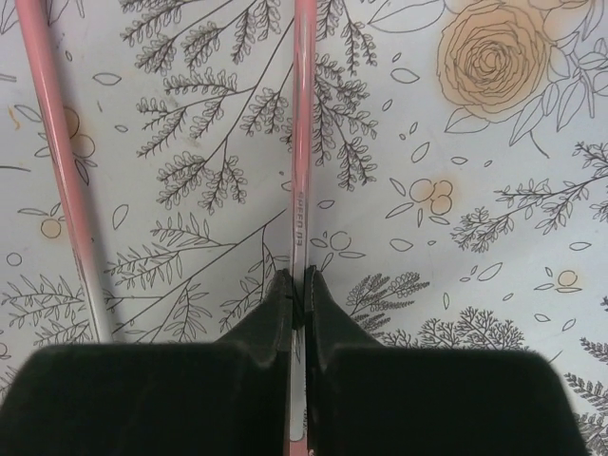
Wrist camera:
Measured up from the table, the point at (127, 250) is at 0.0 centimeters.
